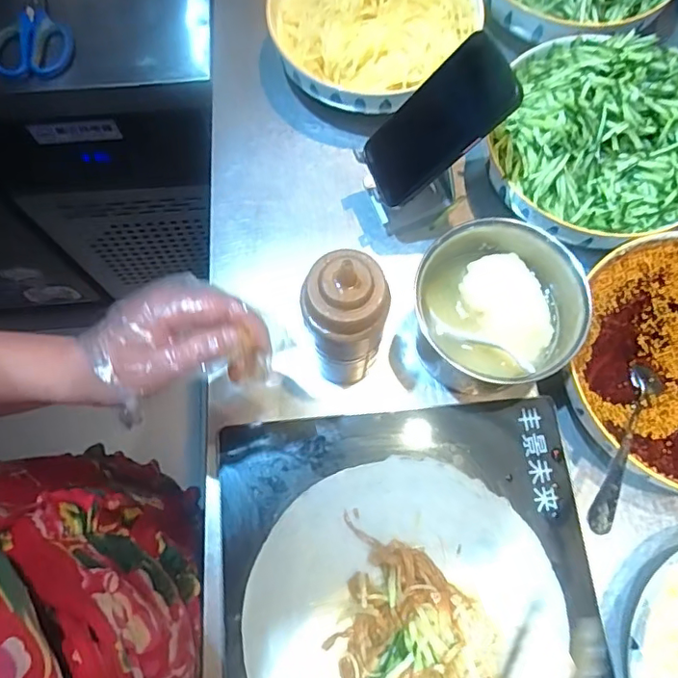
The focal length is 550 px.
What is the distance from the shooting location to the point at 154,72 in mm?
631

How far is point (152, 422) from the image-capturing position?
0.717 metres

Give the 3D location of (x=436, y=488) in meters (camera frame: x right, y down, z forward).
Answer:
(0.083, 0.127, 0.469)

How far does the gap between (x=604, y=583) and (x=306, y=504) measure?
259mm

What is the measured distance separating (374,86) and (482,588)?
0.471 meters

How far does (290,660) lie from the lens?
1.406ft

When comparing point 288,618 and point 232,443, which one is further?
point 232,443

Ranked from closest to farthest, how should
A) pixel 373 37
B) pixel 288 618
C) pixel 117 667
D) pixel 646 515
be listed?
pixel 117 667 → pixel 288 618 → pixel 646 515 → pixel 373 37

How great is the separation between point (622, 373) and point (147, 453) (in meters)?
0.562

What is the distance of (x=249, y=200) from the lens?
0.582m

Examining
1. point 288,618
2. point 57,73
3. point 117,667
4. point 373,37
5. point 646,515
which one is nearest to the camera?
point 117,667

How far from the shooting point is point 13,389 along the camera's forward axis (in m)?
0.346

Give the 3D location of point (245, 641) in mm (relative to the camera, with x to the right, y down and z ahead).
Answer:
(-73, 236, 432)

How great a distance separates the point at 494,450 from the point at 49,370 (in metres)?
0.352

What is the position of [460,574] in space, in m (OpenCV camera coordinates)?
(0.098, 0.189, 0.446)

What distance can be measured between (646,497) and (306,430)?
307 mm

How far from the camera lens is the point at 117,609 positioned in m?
0.362

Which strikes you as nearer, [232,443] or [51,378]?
[51,378]

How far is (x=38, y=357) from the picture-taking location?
0.352m

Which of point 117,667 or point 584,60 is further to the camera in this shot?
point 584,60

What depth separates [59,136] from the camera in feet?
2.328

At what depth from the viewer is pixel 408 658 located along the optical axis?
39.4 centimetres

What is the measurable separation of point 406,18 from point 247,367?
40.8 cm
